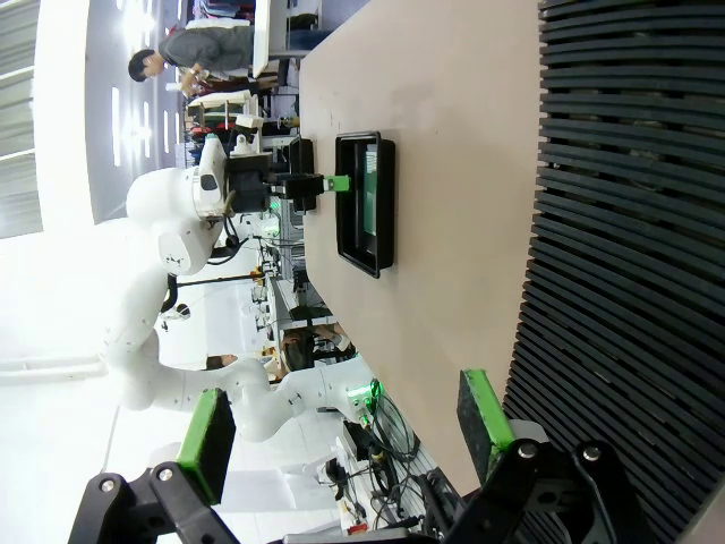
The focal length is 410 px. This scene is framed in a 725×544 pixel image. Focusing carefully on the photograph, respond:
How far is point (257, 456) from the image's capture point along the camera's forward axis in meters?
3.230

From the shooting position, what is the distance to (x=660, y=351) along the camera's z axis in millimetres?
172

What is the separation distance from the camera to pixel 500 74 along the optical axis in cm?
28.7

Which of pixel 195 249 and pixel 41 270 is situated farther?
pixel 41 270

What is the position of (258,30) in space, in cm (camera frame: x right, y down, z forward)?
(-52.2, -124.6, 172.5)

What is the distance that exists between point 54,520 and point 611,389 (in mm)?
3880

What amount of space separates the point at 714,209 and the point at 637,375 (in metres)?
0.099

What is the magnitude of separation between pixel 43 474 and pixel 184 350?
6.571 feet

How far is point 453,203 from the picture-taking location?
38.7 cm

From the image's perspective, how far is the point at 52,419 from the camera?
3.183 metres

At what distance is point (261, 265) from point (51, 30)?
10.986 feet

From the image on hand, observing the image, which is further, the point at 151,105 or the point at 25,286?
the point at 151,105

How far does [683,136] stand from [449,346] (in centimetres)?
32.4

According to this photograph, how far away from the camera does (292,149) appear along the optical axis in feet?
3.094

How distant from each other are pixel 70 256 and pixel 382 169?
13.952ft

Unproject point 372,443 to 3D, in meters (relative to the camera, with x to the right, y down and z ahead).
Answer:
(0.022, 0.444, 1.073)

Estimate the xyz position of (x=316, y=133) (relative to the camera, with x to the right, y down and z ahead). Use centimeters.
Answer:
(-10.5, -32.8, 86.3)

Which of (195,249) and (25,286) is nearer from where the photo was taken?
(195,249)

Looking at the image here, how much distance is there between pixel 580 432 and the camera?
0.230m

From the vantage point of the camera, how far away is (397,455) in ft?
3.235

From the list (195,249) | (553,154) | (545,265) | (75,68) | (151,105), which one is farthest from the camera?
(151,105)

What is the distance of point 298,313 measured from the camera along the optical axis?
9.853 ft

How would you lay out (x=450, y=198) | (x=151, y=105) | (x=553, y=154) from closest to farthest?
(x=553, y=154) < (x=450, y=198) < (x=151, y=105)
